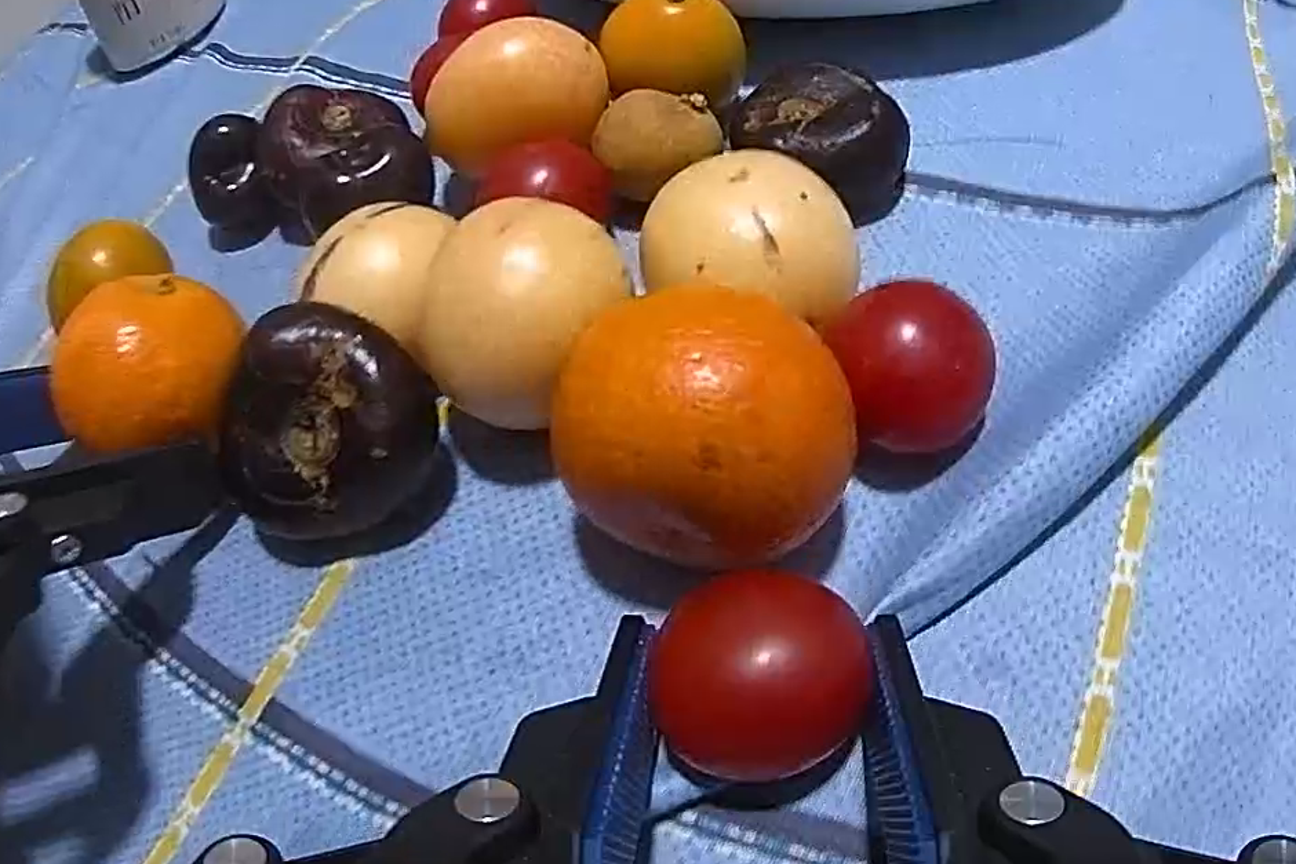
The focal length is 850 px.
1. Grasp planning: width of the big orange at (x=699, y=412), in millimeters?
43 millimeters.
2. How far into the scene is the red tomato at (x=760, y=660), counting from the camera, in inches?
4 inches.
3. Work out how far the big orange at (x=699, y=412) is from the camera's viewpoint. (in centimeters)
11 centimeters.
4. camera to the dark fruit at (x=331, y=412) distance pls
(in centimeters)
13 centimeters.
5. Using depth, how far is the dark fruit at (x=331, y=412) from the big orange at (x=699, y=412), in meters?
0.07 meters.
